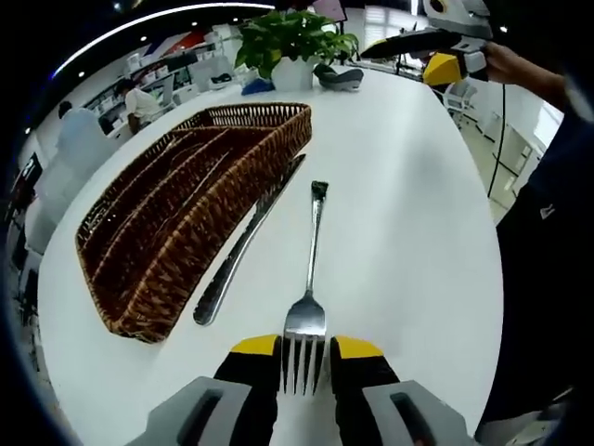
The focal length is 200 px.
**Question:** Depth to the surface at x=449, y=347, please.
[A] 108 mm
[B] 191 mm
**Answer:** A

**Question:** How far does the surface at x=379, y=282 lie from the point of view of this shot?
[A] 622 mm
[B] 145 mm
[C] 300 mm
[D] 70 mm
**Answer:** B

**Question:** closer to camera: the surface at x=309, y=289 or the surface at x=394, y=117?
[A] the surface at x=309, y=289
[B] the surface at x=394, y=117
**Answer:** A

